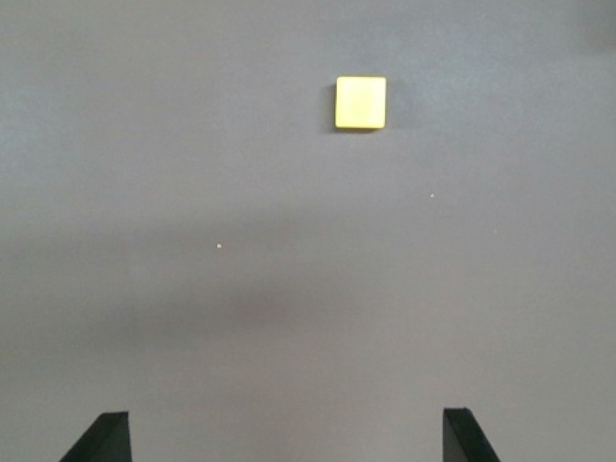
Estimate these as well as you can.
**Question:** Is the spot at (470, 197) less than 1000 millimeters away from where the picture was taken?
[1] No
[2] Yes
**Answer:** [2]

**Question:** Straight-line distance, the spot at (587, 190) to the block at pixel (360, 102)?
[1] 482 millimeters
[2] 154 millimeters
[3] 272 millimeters
**Answer:** [3]

**Question:** At what distance from the camera does the spot at (454, 194) appear?
[1] 318 millimeters
[2] 585 millimeters
[3] 1076 millimeters
[4] 173 millimeters
**Answer:** [2]

**Question:** distance from the spot at (374, 109) to the spot at (454, 194)?
[1] 246 millimeters
[2] 136 millimeters
[3] 443 millimeters
**Answer:** [2]

**Question:** Find the depth of the block at pixel (360, 102).
[1] 532 millimeters
[2] 849 millimeters
[3] 1354 millimeters
**Answer:** [1]

**Question:** So how far away from us is the spot at (66, 18) in this picture?
[1] 574 millimeters
[2] 266 millimeters
**Answer:** [1]

**Question:** From where the camera stands, is the spot at (374, 109) or the spot at (48, 425) closer?
[1] the spot at (374, 109)
[2] the spot at (48, 425)
**Answer:** [1]

